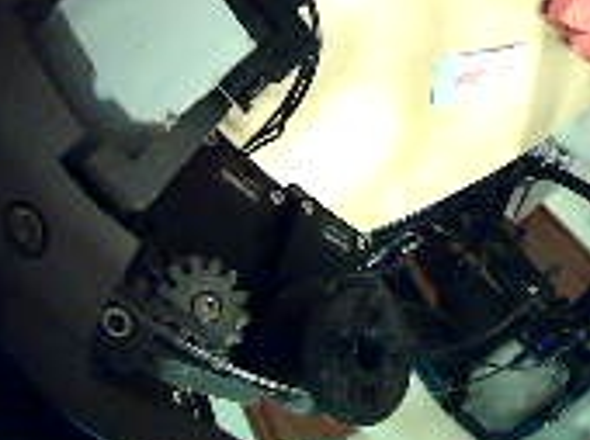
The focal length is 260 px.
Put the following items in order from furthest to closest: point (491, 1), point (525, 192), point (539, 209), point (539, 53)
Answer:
point (539, 209), point (525, 192), point (539, 53), point (491, 1)

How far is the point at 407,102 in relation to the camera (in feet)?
0.458

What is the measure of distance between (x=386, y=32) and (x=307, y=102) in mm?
56

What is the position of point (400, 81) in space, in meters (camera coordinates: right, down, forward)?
(0.058, -0.073, 0.125)

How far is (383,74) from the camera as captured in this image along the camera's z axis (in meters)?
0.120

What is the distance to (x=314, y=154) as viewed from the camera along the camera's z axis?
6.43 inches

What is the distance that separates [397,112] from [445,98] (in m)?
0.038

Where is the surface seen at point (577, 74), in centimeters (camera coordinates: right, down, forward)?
(30.4, -10.8, 15.2)

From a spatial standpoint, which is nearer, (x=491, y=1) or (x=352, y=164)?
(x=491, y=1)

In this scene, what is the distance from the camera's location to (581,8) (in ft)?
0.217

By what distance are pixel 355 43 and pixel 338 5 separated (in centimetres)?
2.2

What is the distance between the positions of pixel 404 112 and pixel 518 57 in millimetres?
106

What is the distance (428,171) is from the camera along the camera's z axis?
209 mm

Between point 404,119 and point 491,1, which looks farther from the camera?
point 404,119

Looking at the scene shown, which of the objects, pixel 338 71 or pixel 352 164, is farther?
pixel 352 164

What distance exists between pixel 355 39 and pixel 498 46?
10.9 centimetres

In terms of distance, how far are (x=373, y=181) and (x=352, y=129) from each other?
0.061m

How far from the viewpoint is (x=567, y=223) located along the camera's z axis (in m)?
1.115

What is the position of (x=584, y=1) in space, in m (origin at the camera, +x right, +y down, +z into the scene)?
(0.193, -0.112, 0.061)

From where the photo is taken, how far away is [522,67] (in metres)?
0.130

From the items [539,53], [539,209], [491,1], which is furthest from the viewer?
[539,209]

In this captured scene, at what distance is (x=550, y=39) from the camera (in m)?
0.110

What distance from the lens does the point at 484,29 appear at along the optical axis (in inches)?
3.91
